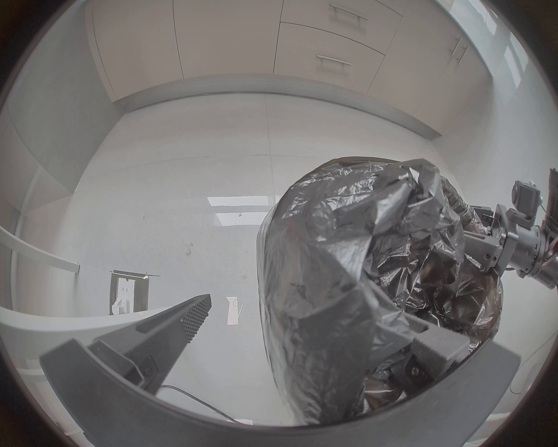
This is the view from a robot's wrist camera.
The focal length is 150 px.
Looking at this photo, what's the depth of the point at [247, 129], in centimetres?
The camera is 44.7 centimetres from the point at [247, 129].
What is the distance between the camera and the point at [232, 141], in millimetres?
415 millimetres or so.
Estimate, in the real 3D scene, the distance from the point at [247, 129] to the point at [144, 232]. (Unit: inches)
Best guess: 16.9 inches.
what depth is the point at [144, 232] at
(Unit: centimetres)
It's 27.8 centimetres away.
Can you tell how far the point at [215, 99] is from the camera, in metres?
Roughly 0.515 metres.
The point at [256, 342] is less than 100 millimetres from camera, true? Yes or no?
no
